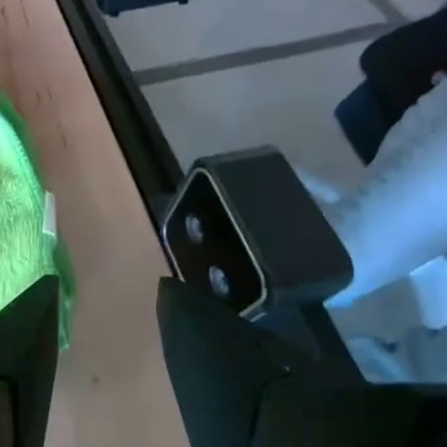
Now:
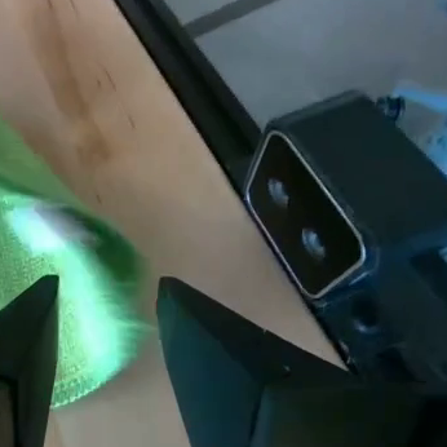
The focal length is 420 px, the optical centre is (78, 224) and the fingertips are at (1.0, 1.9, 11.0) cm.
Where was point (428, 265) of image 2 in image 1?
[312, 314]
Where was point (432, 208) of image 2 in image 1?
[323, 262]
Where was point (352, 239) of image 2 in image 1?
[255, 279]
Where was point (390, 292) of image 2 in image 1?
[283, 333]
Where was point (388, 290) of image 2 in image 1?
[280, 331]
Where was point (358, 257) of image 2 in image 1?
[258, 297]
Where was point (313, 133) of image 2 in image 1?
[233, 177]
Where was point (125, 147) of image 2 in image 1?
[56, 164]
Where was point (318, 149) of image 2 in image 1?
[236, 192]
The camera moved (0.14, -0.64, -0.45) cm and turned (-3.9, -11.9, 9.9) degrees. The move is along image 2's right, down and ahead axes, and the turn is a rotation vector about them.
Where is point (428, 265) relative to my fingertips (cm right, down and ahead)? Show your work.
Same point in image 1: (312, 314)
Lens distortion: small
With the camera's turn undone = (312, 314) rotated by (3.9, 11.9, -9.9) degrees = (452, 241)
Shift in x = 452 - 428 = 24 px
Pixels from centre = 452 - 78 = 374 px
Depth = (focal length * move right - pixels from centre * move ahead) / shift = (420 * 0.14 - 374 * (-0.45)) / 24 = (58.8 - (-168.3)) / 24 = 227.1 / 24 = 9.5 cm
Right of the camera = (x - centre x) * depth / focal length = (428 - 78) * 9.5 / 420 = 7.9 cm
Down from the camera = (y - centre y) * depth / focal length = (265 - 224) * 9.5 / 420 = 0.9 cm
Offset = (right, down, depth) - fingertips = (7.9, 0.9, 9.5) - (1.0, 1.9, 11.0) = (6.9, -1.0, -1.5) cm
Is that point where the fingertips would close? no
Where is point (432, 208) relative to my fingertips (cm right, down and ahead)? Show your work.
Same point in image 1: (323, 262)
Lens distortion: small
With the camera's turn undone = (323, 262) rotated by (3.9, 11.9, -9.9) degrees = (459, 179)
Shift in y = 179 - 208 = -29 px
Pixels from centre = 179 - 224 = -45 px
Depth = (focal length * move down - pixels from centre * move ahead) / shift = (420 * (-0.64) - (-45) * (-0.45)) / (-29) = (-268.8 - 20.25) / (-29) = -289.05 / (-29) = 10.0 cm
Right of the camera = (x - centre x) * depth / focal length = (432 - 78) * 10.0 / 420 = 8.4 cm
Down from the camera = (y - centre y) * depth / focal length = (208 - 224) * 10.0 / 420 = -0.4 cm
Offset = (right, down, depth) - fingertips = (8.4, -0.4, 10.0) - (1.0, 1.9, 11.0) = (7.4, -2.3, -1.0) cm
Is that point where the fingertips would close? no
